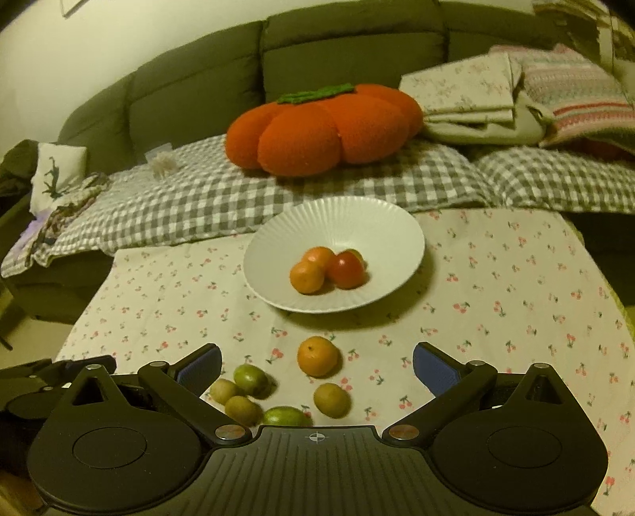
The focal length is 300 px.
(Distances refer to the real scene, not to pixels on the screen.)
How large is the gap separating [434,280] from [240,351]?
225mm

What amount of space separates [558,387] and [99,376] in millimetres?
136

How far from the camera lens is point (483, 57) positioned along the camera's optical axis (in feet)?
1.52

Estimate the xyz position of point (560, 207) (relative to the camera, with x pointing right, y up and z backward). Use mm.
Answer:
(390, 108, -352)

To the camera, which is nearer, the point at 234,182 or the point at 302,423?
the point at 302,423

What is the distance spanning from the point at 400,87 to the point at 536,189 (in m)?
0.46

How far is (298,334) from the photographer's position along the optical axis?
0.30 m

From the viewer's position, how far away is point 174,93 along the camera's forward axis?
2.690 feet

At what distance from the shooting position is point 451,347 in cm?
25.0

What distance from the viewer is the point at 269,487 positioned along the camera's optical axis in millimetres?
42

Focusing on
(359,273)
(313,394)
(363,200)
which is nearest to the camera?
(313,394)

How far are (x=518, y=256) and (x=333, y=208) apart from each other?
0.853 ft

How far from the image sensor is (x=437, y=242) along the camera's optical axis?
365 millimetres

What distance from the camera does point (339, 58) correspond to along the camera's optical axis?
28.00 inches

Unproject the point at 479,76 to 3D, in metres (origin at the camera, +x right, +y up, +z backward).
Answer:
(0.343, 0.422, -0.460)

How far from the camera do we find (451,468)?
4.3cm

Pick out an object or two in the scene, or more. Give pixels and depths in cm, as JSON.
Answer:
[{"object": "loose orange", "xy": [318, 356], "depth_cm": 24.9}, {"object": "white ribbed plate", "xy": [337, 218], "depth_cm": 40.2}, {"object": "orange pumpkin cushion", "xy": [322, 127], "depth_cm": 38.8}, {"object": "red fruit", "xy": [346, 270], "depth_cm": 30.2}]

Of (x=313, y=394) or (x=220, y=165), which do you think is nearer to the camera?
(x=313, y=394)
